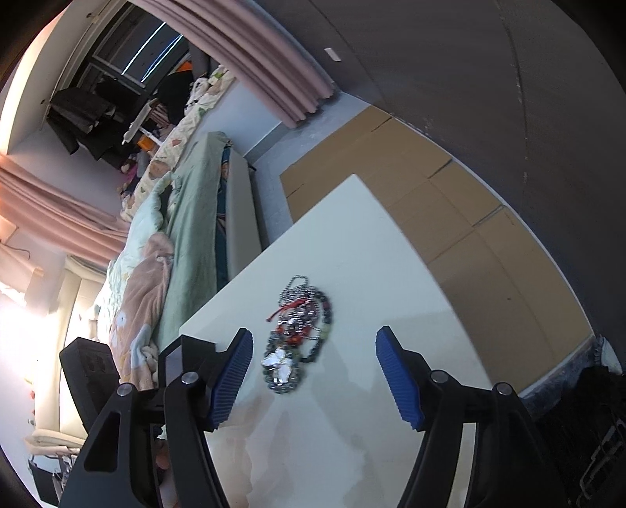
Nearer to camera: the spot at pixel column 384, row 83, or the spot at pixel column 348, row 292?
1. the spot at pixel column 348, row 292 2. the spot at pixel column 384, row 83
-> 1.
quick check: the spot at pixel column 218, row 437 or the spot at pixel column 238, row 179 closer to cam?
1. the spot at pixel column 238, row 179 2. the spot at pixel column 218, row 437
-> 2.
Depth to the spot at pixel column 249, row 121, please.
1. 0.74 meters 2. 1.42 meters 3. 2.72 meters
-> 2.
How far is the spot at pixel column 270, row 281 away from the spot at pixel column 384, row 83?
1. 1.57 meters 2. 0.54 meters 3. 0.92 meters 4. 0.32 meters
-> 3.
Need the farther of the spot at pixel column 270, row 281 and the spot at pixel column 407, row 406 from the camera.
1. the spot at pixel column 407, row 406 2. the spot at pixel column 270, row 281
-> 2.
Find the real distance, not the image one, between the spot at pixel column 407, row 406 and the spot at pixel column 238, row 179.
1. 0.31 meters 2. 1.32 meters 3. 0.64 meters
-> 2.
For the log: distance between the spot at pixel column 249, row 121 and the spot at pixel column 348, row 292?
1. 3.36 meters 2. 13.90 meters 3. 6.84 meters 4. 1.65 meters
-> 4.
